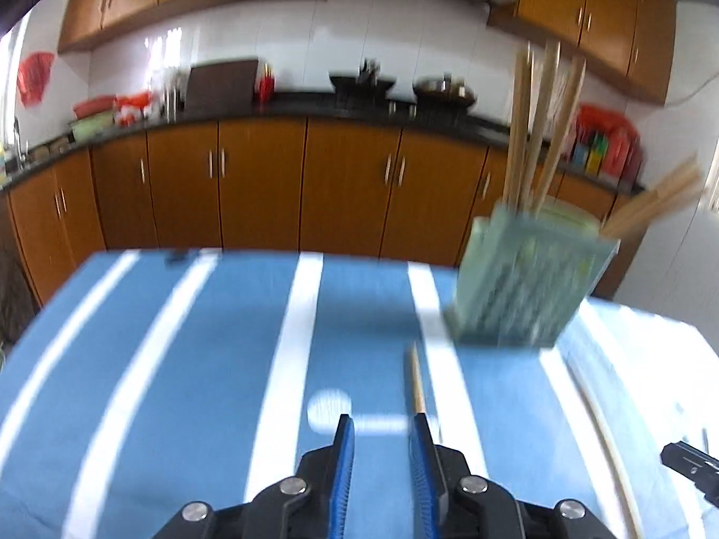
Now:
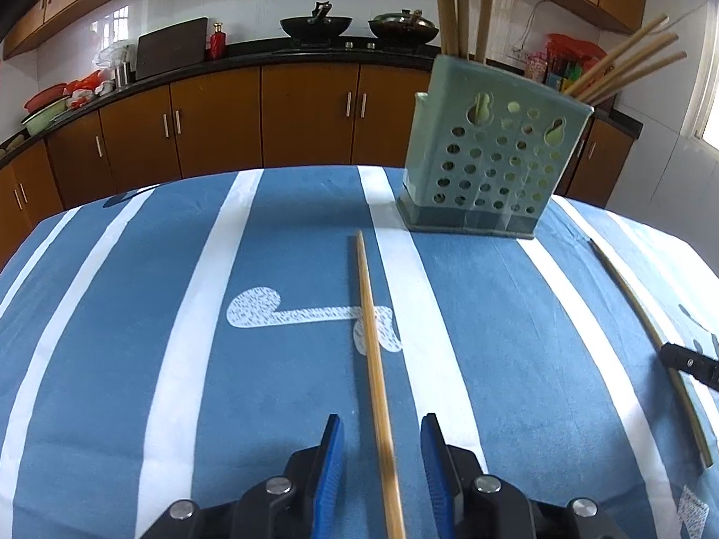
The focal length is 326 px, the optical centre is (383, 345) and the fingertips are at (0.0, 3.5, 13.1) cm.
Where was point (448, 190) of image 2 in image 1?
[491, 311]
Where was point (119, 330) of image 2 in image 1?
[204, 409]
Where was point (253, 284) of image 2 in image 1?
[327, 387]
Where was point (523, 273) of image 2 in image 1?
[540, 388]
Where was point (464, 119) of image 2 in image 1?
[513, 258]
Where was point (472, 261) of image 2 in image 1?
[502, 376]
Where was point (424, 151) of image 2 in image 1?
[475, 281]
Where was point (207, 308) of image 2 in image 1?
[289, 403]
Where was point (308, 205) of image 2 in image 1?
[366, 308]
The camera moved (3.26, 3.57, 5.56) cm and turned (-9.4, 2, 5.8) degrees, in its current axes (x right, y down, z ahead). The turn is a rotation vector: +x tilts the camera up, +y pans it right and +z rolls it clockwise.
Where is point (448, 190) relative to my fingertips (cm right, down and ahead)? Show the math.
Match in image 1: (491, 311)
Lens distortion: too large to triangulate
Estimated depth: about 23.1 cm
Right of the camera: about 5.1 cm
Down from the camera: about -12.1 cm
Offset = (right, down, depth) - fingertips = (5.1, -12.1, 23.1) - (0.0, 3.5, 13.1) = (5.1, -15.6, 10.0) cm
Between the fingers? no
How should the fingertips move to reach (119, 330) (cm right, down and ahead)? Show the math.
Match in image 1: (204, 409)
Lens distortion: too large to triangulate
Estimated depth: about 15.9 cm
Right of the camera: about -17.0 cm
Down from the camera: about -1.0 cm
Offset = (right, down, depth) - fingertips = (-17.0, -1.0, 15.9) - (0.0, 3.5, 13.1) = (-17.0, -4.5, 2.8) cm
Between the fingers? no
